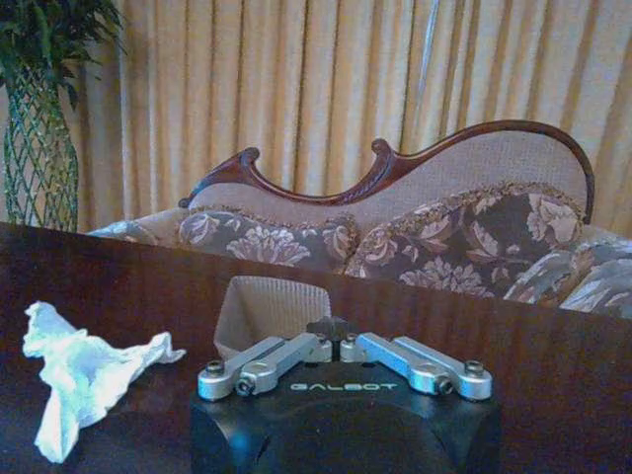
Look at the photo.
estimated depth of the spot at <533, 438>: 0.23m
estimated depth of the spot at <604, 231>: 1.31m
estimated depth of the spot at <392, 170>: 1.58m
